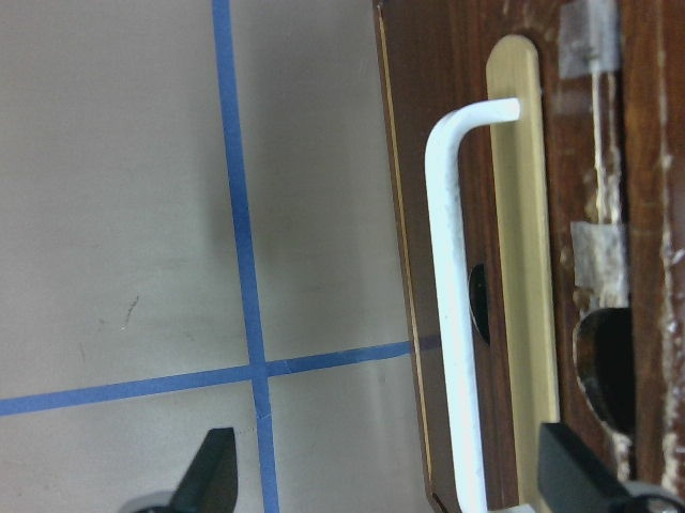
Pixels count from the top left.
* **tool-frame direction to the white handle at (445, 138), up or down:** Up
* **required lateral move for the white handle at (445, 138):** Right
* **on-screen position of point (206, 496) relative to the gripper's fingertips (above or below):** Below
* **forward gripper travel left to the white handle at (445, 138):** 1.5 centimeters
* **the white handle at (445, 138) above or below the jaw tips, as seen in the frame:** Above
